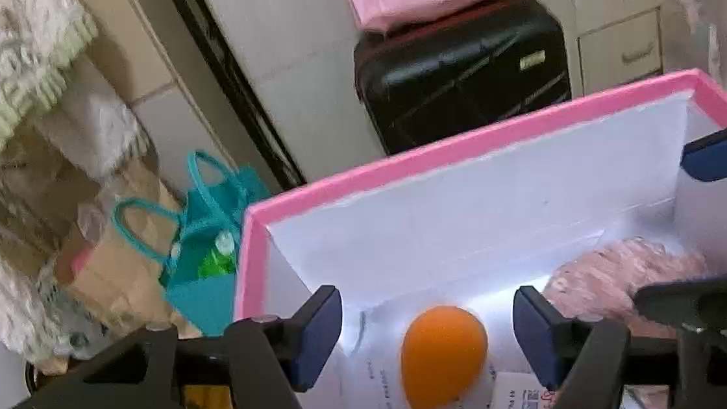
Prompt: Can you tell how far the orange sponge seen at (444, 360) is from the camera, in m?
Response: About 0.221 m

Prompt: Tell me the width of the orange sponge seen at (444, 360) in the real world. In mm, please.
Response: About 41 mm

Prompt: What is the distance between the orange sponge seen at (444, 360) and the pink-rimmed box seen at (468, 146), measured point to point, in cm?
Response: About 10.4 cm

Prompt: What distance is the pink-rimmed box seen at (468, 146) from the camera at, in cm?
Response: About 19.2 cm

